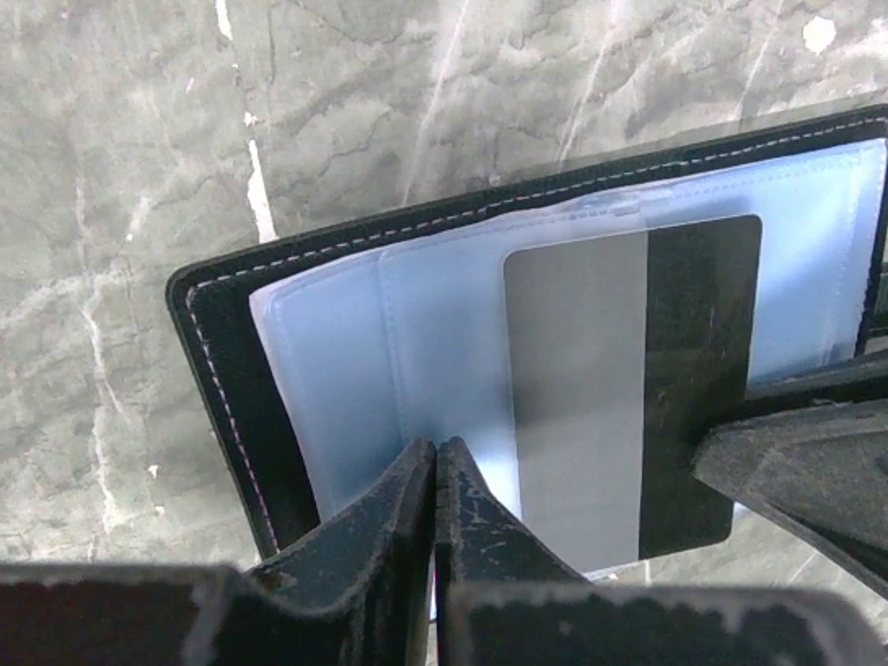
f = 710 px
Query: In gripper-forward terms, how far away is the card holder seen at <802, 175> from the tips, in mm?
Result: 45
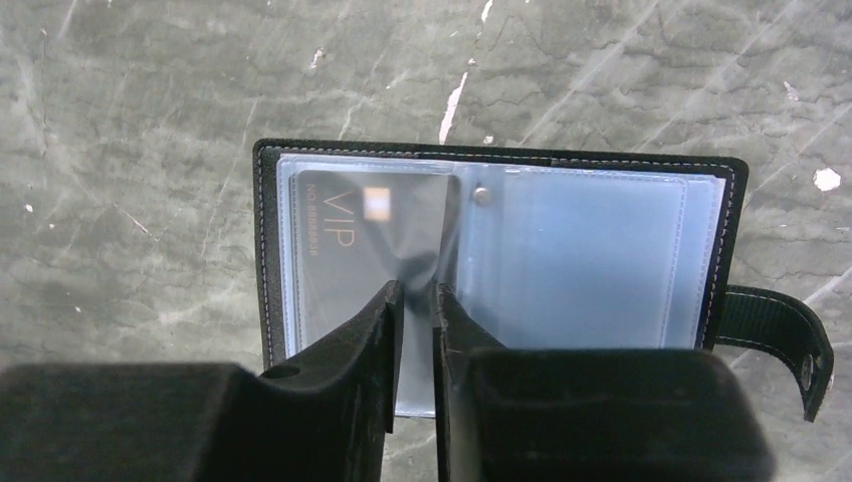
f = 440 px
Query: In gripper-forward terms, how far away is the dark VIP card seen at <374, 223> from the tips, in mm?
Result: 19
